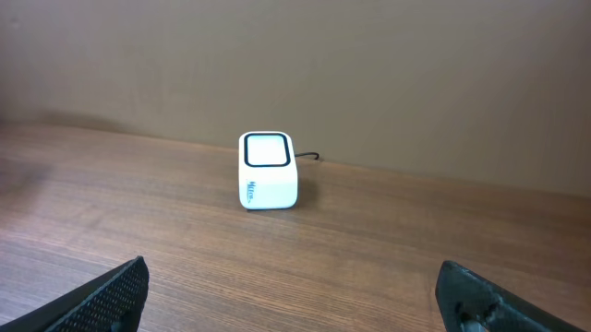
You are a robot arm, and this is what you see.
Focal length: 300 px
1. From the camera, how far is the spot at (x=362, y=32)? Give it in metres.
0.518 m.
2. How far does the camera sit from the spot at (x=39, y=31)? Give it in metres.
0.695 m.
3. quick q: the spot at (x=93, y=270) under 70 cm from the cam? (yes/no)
Yes.
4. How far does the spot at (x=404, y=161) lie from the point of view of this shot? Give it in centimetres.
59.5 cm.
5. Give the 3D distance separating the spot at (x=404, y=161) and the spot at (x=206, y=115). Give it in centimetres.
43.4 cm.
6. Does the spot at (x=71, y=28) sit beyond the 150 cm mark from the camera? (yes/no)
No.
